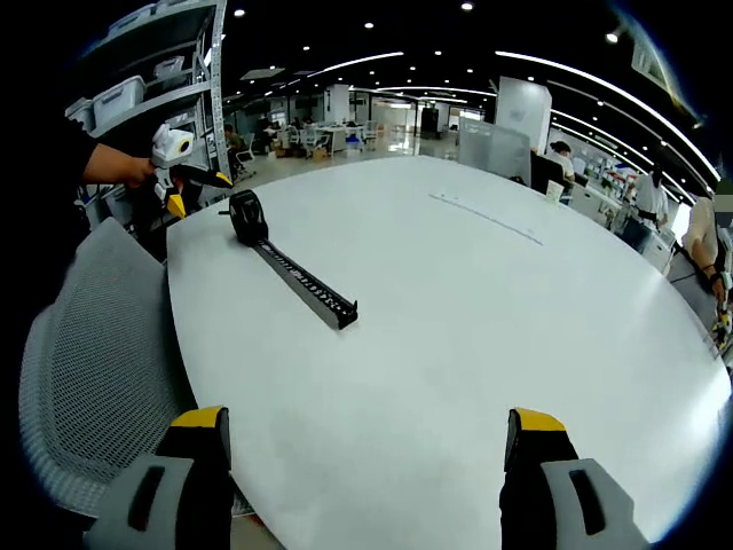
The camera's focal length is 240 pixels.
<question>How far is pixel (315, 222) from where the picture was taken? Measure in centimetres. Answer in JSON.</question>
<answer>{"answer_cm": 39.4}</answer>
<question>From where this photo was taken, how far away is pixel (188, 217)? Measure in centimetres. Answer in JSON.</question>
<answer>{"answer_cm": 50.8}</answer>
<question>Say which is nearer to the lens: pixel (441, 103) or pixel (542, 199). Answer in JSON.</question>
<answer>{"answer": "pixel (542, 199)"}</answer>
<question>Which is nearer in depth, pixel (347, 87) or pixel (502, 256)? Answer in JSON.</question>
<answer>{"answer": "pixel (502, 256)"}</answer>
